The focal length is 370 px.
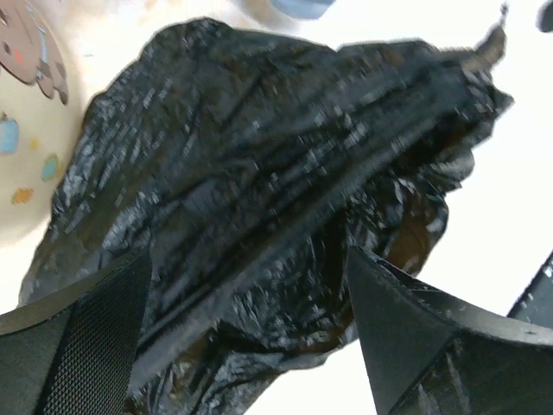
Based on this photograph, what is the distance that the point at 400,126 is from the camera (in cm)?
12.1

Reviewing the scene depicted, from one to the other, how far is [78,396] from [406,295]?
0.269 ft

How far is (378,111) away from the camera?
125 mm

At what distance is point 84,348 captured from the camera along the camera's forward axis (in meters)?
0.08

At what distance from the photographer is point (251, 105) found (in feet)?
0.52

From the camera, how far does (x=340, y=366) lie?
28.2 cm

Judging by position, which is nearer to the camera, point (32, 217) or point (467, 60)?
point (467, 60)

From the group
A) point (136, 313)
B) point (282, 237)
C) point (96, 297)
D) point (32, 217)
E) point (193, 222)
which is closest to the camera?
point (96, 297)

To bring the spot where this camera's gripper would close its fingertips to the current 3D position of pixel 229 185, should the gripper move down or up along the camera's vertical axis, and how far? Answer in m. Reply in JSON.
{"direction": "up", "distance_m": 0.028}

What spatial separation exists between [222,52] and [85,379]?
0.15 metres

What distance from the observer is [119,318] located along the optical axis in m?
0.10

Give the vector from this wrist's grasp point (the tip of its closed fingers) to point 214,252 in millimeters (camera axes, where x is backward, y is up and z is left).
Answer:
(-8, 0, 15)

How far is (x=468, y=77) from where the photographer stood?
119 millimetres

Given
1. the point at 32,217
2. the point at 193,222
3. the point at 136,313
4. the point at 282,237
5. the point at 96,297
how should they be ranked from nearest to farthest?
the point at 96,297, the point at 136,313, the point at 282,237, the point at 193,222, the point at 32,217

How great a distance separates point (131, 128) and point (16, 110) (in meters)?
0.06

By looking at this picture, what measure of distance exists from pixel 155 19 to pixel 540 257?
0.33 m

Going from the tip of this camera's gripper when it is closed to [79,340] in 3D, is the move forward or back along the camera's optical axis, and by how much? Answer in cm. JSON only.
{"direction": "back", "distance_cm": 6.9}

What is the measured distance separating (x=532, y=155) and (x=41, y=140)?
32.5 cm

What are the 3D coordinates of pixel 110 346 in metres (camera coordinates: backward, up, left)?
(-0.098, -0.038, 0.045)

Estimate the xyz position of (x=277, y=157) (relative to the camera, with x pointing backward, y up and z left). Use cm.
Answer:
(-14.1, 1.9, 0.0)

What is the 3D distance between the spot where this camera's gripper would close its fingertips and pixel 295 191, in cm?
3.3

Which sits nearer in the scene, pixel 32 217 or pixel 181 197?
pixel 181 197

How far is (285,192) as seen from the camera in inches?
5.54

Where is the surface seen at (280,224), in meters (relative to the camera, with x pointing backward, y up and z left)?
(-0.142, -0.006, -0.001)

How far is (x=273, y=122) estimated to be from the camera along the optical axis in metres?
0.15

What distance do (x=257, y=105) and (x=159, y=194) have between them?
0.202 ft

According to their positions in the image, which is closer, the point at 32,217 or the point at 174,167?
the point at 174,167
